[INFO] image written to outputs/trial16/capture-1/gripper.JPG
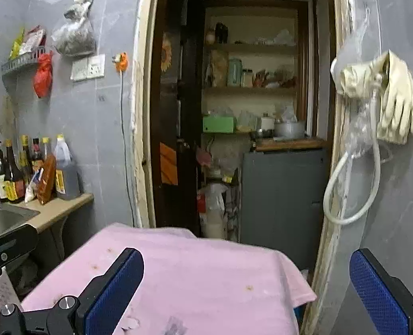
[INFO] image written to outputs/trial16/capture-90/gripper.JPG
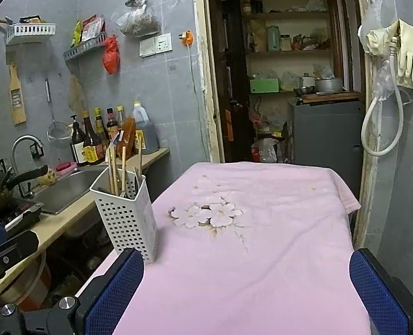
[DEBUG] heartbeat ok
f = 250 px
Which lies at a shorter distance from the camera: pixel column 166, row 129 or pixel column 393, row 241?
pixel column 393, row 241
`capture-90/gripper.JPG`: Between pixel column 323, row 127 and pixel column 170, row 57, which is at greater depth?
pixel column 323, row 127
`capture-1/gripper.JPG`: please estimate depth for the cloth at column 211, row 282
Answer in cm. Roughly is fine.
44
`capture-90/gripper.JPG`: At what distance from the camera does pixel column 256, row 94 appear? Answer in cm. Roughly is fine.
213
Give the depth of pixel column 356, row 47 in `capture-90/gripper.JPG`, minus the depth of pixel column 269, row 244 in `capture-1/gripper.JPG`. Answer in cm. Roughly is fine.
19
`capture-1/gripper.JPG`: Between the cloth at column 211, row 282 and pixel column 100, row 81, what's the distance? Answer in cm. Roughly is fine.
80
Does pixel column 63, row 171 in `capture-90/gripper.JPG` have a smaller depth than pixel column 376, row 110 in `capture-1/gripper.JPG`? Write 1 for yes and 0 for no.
0
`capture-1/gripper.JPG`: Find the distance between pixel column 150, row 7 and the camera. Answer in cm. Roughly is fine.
77
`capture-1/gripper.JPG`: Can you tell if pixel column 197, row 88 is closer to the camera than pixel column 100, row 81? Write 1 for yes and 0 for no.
0
